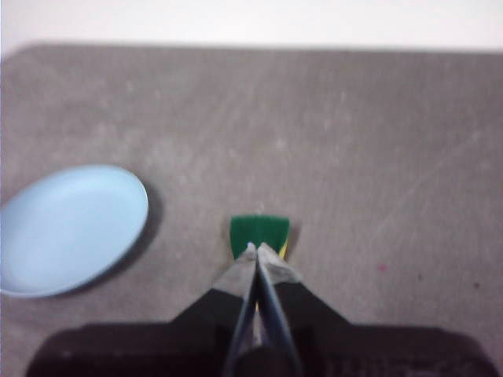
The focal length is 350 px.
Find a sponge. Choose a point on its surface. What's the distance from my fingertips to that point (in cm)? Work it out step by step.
Where the fingertips would meet: pixel (257, 255), depth ≈ 13.4 cm
Sponge: pixel (259, 231), depth ≈ 38.7 cm
Forward = object depth − fingertip depth = 38.7 − 13.4 = 25.3 cm
Right of the fingertips ≈ 0.2 cm
Down from the fingertips ≈ 2.2 cm
Distance = √(forward² + right² + down²) = √(25.3² + 0.2² + 2.2²) = 25.4 cm
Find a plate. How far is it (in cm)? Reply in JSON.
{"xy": [71, 228], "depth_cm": 45.4}
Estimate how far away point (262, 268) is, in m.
0.11
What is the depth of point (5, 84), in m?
0.77
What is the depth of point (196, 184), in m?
0.50
